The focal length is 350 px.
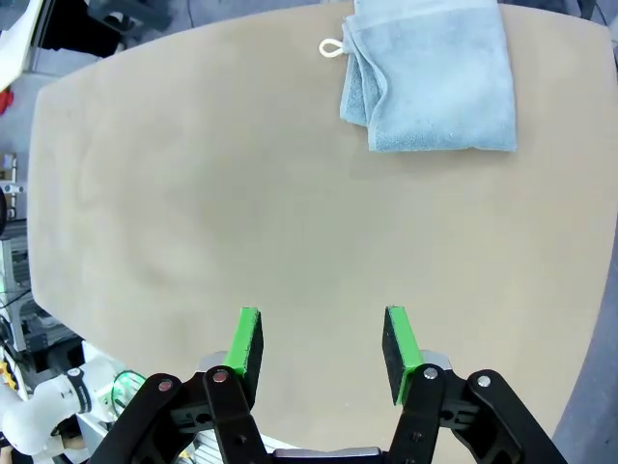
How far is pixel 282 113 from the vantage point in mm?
409

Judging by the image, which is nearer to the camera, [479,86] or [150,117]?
[479,86]

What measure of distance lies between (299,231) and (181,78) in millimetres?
306

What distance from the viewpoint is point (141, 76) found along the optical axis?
1.661ft

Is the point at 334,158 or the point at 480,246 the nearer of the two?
the point at 480,246

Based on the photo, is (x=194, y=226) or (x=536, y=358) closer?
(x=536, y=358)

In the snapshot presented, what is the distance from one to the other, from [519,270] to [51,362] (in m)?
2.635

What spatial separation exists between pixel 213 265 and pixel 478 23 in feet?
1.446

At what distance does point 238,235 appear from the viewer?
45.0cm

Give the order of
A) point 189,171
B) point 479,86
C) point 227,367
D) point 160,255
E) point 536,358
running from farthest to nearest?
point 160,255 > point 189,171 > point 536,358 > point 479,86 > point 227,367

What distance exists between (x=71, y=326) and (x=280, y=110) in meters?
0.697

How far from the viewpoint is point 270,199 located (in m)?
0.426

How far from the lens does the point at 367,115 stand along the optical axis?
13.76 inches

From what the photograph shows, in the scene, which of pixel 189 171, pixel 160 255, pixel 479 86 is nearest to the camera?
pixel 479 86

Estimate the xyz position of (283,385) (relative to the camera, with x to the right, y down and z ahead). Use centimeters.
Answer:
(-3.8, 19.7, 44.7)

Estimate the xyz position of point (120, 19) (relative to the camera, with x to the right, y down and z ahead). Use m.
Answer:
(-1.120, -1.290, 1.533)

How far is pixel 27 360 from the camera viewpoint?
5.453ft

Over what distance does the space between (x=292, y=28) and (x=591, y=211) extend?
415 mm

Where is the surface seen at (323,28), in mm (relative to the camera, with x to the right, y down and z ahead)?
(14, -262, 378)

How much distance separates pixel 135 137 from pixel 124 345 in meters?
0.388

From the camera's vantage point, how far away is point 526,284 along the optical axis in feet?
1.038

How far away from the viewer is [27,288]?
5.021 feet

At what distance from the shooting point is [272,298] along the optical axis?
439mm
